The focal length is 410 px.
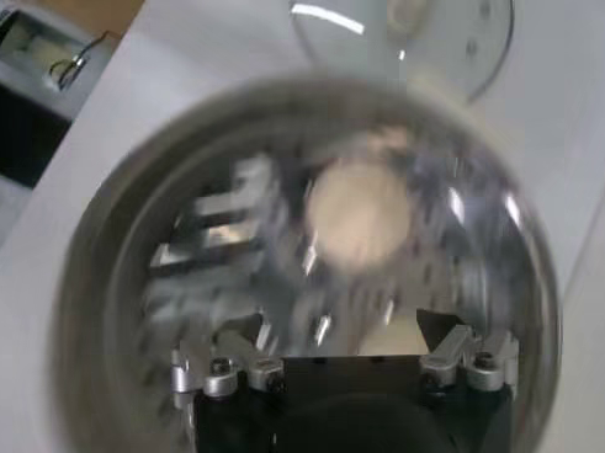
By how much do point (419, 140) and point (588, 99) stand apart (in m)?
0.409

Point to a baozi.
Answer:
[359, 217]

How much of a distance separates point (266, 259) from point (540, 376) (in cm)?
19.7

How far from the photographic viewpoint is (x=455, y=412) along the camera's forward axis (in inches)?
5.10

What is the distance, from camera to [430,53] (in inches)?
19.07

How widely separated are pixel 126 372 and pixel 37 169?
0.772 meters

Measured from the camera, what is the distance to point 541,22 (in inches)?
19.75

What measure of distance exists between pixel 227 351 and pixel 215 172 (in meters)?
0.158

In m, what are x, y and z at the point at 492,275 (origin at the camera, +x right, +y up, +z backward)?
(0.139, -0.036, -0.287)

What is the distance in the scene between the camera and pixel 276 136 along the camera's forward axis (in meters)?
0.289

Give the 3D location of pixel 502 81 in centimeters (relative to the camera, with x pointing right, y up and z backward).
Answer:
(25.2, 18.2, -49.6)

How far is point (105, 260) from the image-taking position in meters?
0.256

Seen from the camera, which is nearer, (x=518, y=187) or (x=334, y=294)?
(x=518, y=187)

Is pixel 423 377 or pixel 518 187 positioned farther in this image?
pixel 518 187

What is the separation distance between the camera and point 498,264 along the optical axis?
0.280 metres

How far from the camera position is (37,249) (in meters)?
0.423

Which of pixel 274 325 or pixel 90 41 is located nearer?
pixel 274 325

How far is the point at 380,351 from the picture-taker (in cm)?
27.7
